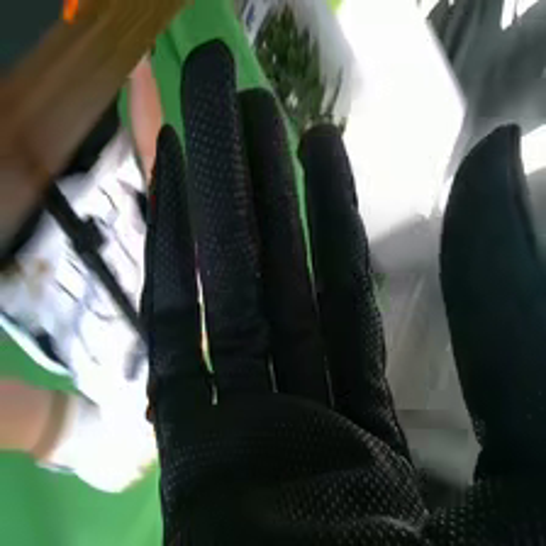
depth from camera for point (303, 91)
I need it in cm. 292.7 centimetres
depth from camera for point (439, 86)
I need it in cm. 264.0 centimetres
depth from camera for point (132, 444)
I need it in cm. 77.0 centimetres
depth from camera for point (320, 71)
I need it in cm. 298.2 centimetres
